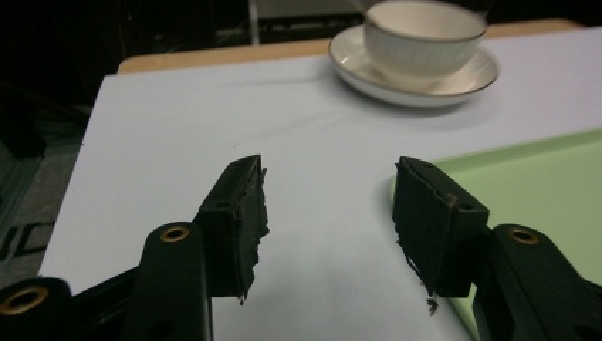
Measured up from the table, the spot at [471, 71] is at 2.3 cm.
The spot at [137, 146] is 0.0 cm above the table.
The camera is 16.6 cm above the table.
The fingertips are 8.4 cm off the table.
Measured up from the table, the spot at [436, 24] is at 5.5 cm.
